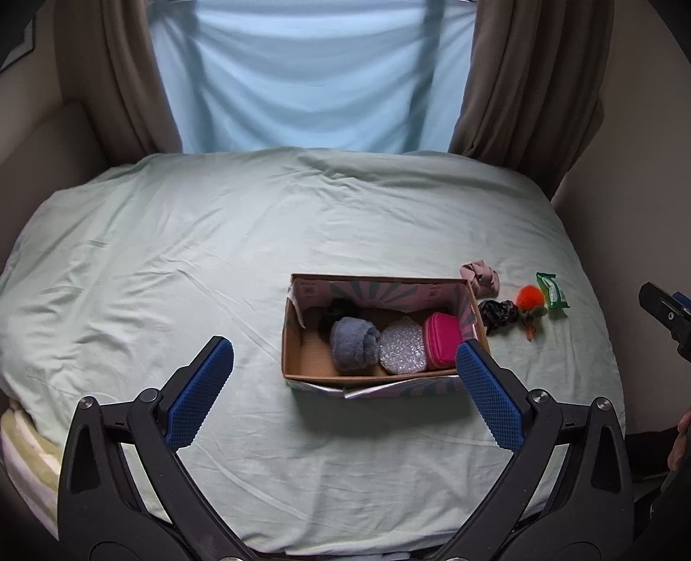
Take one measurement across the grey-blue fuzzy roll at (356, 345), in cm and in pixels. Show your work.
Actual size ≈ 7.5 cm
Opposite edges: (329, 343), (378, 347)
Size in pixels = √((378 − 329)² + (347 − 343)²) = 49 px
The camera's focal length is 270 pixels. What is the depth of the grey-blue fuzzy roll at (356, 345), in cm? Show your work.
Distance from the camera = focal length × actual size ÷ size in pixels = 270 × 7.5 ÷ 49 = 41.3 cm
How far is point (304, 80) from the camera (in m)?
0.805
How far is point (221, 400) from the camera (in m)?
0.372
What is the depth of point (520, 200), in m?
0.717
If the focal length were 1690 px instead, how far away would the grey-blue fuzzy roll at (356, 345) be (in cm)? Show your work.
Distance from the camera = focal length × actual size ÷ size in pixels = 1690 × 7.5 ÷ 49 = 258.7 cm
